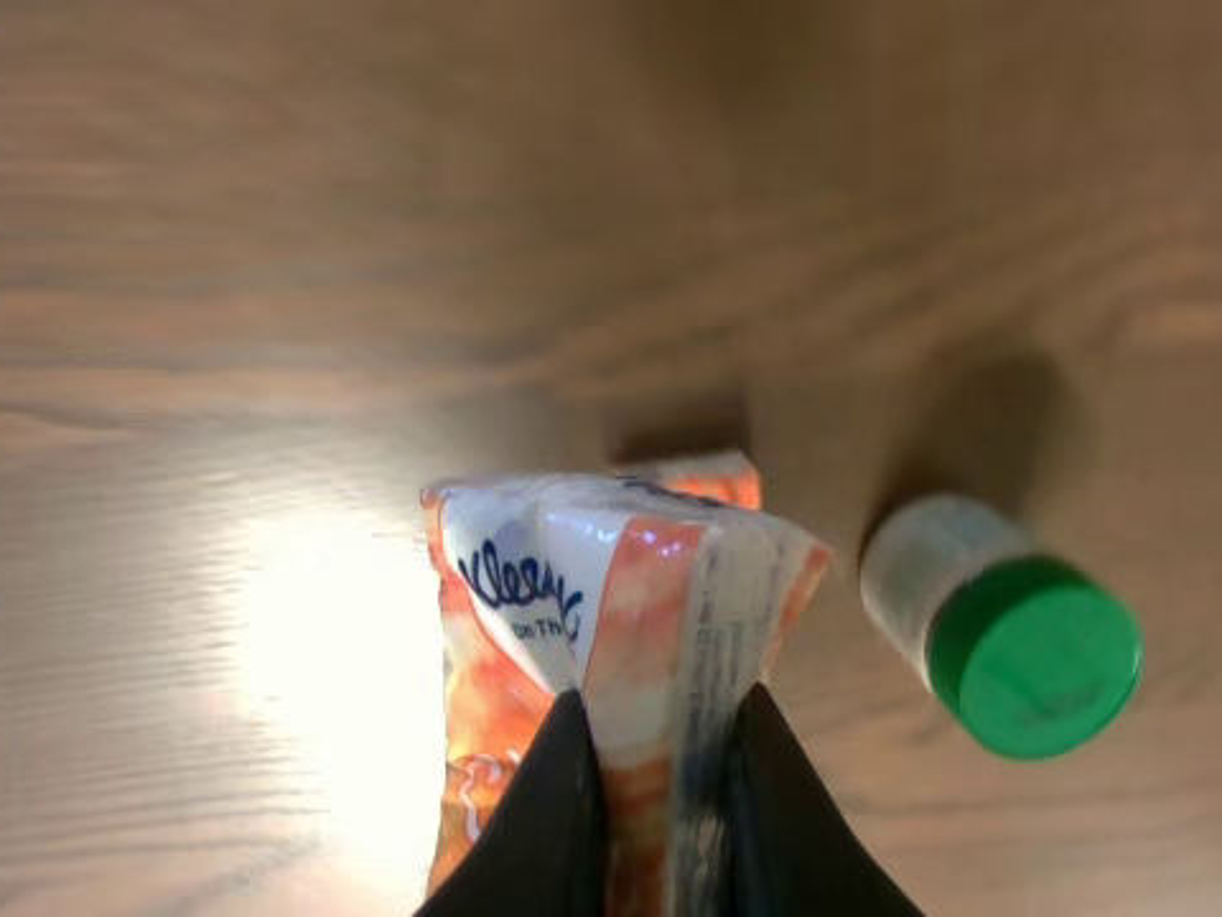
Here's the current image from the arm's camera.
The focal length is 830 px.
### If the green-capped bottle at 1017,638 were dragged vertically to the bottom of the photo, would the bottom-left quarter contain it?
no

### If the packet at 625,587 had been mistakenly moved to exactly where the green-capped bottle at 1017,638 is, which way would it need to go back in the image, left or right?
left

